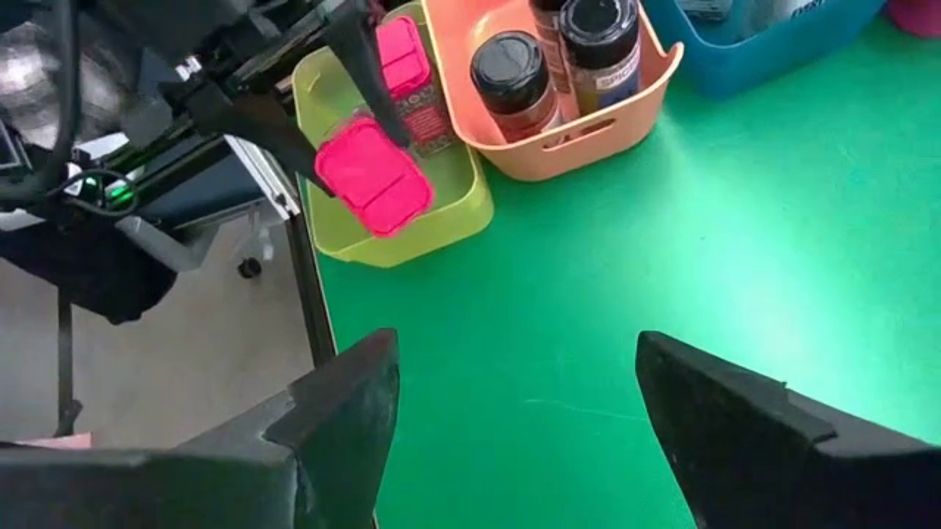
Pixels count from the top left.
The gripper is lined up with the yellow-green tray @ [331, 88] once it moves 13.8cm left and 5.7cm up.
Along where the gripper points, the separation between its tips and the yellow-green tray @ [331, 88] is 35.1cm.
